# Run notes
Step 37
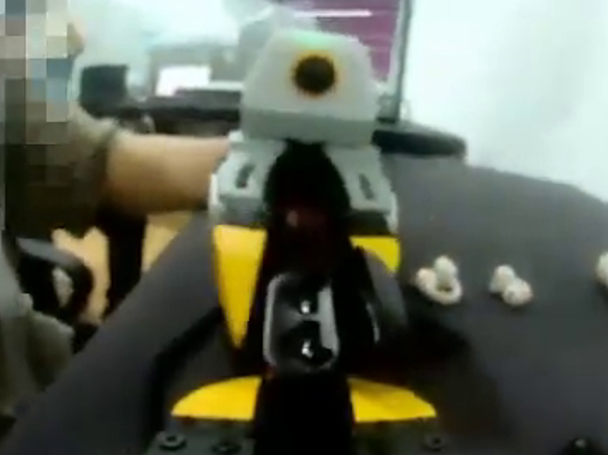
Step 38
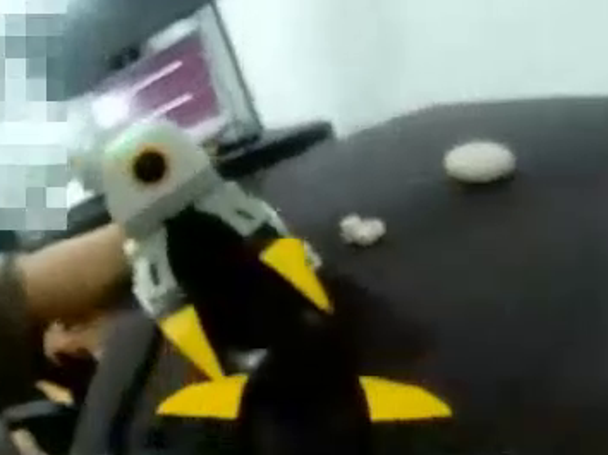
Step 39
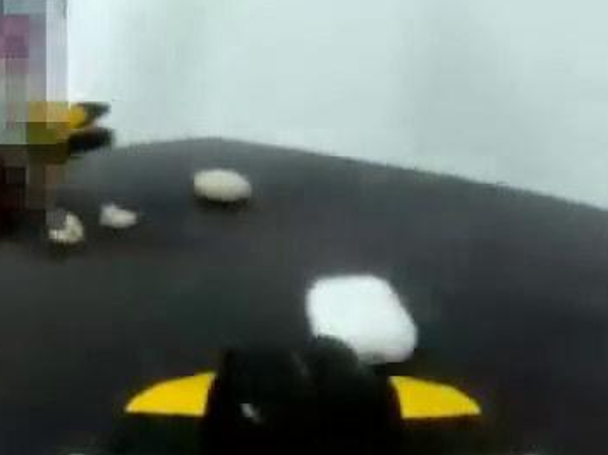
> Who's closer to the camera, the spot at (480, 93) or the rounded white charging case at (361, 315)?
Depth-wise, of the spot at (480, 93) and the rounded white charging case at (361, 315), the nearer is the rounded white charging case at (361, 315).
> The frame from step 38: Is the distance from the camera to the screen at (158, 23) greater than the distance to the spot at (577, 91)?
yep
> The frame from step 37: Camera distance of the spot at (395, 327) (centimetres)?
In camera coordinates, the spot at (395, 327) has a depth of 10.2 centimeters.
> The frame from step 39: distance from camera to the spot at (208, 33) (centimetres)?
The camera is separated from the spot at (208, 33) by 84.4 centimeters.
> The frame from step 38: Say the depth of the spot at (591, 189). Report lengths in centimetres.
Relative to the camera, the spot at (591, 189) sits at a depth of 19.0 centimeters.
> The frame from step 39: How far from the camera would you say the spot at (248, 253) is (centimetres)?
The image puts the spot at (248, 253) at a depth of 26.4 centimeters.
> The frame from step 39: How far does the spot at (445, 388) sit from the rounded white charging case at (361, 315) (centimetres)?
The Euclidean distance from the rounded white charging case at (361, 315) to the spot at (445, 388) measures 7.1 centimeters.
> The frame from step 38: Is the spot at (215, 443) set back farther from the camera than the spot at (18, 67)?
nope
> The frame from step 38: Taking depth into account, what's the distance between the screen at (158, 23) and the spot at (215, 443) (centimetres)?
The vector from the screen at (158, 23) to the spot at (215, 443) has a length of 82.0 centimeters.
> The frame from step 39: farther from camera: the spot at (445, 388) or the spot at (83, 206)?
When the spot at (445, 388) and the spot at (83, 206) are compared by camera distance, the farther is the spot at (83, 206).
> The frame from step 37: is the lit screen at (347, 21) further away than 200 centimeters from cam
nope
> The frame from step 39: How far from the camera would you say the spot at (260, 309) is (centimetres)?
Relative to the camera, the spot at (260, 309) sits at a depth of 19.5 centimeters.
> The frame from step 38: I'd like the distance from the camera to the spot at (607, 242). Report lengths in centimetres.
The range from the camera to the spot at (607, 242) is 14.0 centimeters.
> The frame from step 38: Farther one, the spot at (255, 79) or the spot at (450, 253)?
Given the spot at (255, 79) and the spot at (450, 253), the farther one from the lens is the spot at (255, 79).
